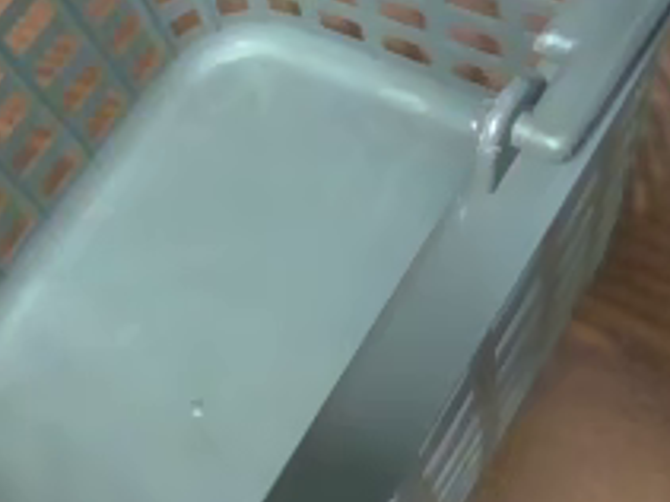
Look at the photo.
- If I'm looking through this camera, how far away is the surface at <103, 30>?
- 45.9 centimetres
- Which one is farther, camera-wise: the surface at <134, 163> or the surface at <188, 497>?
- the surface at <134, 163>
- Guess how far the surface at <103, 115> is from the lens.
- 48.8 centimetres
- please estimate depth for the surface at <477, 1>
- 41.1 centimetres
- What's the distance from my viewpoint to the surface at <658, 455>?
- 42.5 centimetres
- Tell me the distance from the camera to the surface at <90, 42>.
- 45.7 centimetres
